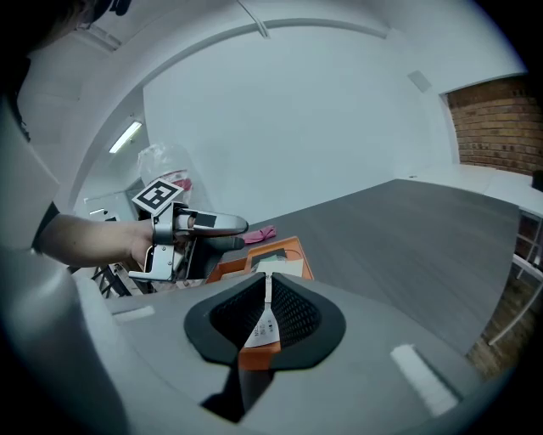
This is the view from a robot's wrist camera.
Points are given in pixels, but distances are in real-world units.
How far is pixel (279, 290) from pixel (221, 153)? Answer: 723mm
Find the distance between pixel (216, 123) and the camera. Answer: 590mm
Can you see whether pixel (327, 226) or pixel (353, 195) is farther from the camera? Answer: Pixel (353, 195)
If you measured from the camera, would pixel (279, 290) or pixel (327, 160) be closer? Answer: Pixel (279, 290)
depth from camera for pixel (249, 148) Answer: 632mm
